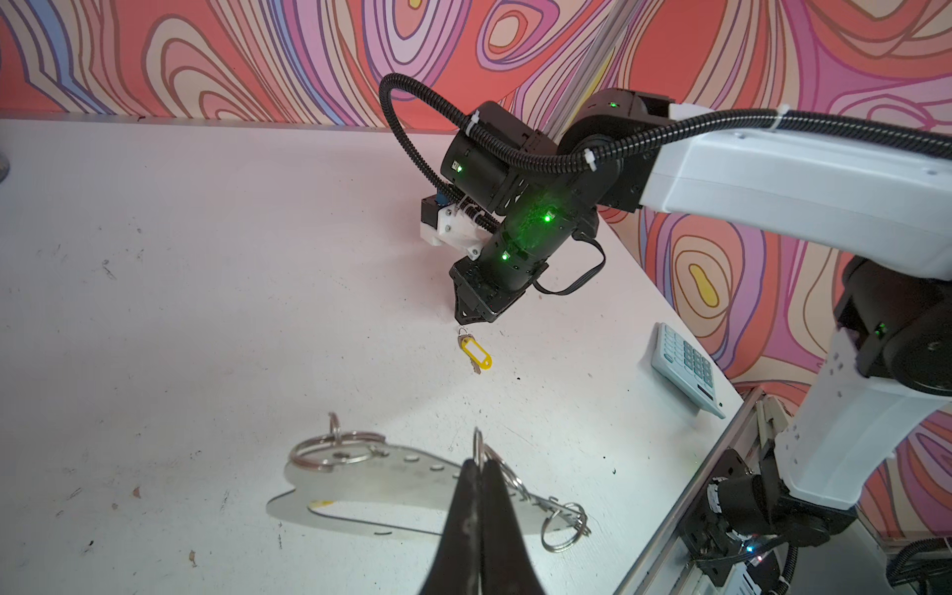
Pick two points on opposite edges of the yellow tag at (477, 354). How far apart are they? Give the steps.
Physical span ≈ 5.1 cm
Opposite edges: (462, 338), (490, 367)
Span in pixels = √((490 - 462)² + (367 - 338)²) = 40 px
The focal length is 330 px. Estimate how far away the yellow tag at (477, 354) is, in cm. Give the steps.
Distance = focal length · physical span / span in pixels = 330 · 5.1 / 40 = 42.1 cm
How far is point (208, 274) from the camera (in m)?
0.358
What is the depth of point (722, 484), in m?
0.455
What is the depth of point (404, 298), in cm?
44.2
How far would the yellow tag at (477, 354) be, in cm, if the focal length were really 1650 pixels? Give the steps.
Distance = focal length · physical span / span in pixels = 1650 · 5.1 / 40 = 210.4 cm
